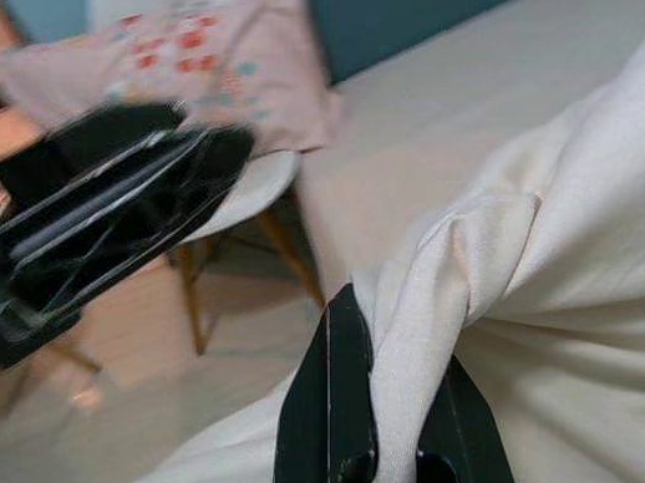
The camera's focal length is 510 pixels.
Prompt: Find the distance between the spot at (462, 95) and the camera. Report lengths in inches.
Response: 36.6

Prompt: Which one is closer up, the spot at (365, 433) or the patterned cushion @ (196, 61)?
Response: spot at (365, 433)

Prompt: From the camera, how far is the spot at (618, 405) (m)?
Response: 0.101

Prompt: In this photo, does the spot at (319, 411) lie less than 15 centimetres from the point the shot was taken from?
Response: yes

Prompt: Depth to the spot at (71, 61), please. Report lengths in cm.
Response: 94.8

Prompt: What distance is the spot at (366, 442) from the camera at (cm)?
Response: 6.6

